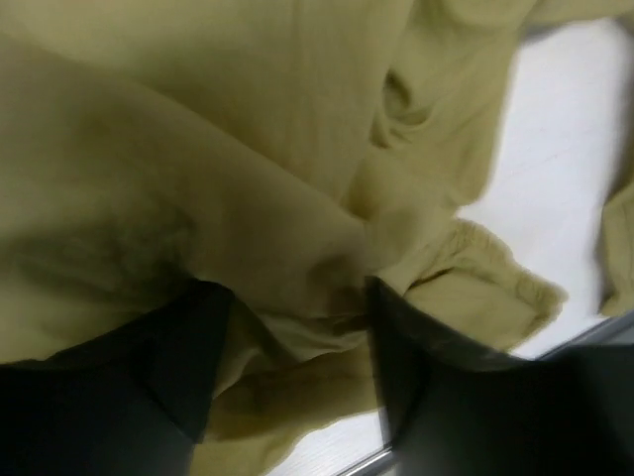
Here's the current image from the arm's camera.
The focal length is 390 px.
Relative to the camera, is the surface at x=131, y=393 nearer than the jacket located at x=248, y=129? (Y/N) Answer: Y
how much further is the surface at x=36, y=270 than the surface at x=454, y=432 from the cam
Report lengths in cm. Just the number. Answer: 6.3
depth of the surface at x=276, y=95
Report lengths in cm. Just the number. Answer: 14.3
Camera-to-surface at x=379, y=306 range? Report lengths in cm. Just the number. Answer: 11.5
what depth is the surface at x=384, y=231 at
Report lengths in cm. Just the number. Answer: 16.9
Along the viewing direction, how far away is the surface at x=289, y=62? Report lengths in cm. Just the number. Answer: 14.1
